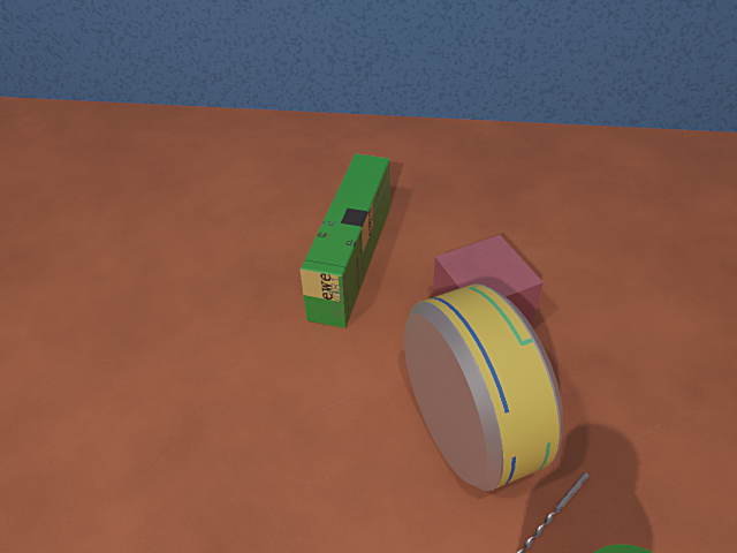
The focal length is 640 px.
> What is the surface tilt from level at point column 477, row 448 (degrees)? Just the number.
90
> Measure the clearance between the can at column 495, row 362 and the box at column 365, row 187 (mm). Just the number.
47
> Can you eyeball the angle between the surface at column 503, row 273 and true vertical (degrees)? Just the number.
90
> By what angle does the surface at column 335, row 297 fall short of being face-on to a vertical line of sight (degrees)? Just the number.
90
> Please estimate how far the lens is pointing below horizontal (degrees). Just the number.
46
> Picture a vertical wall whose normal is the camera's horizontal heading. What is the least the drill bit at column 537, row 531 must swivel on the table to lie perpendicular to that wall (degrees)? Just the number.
47
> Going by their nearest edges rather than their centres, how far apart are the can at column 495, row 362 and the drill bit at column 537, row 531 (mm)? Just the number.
21
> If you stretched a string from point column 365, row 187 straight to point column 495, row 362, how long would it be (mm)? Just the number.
171
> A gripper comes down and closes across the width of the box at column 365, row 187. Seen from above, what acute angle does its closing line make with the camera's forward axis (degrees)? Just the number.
75
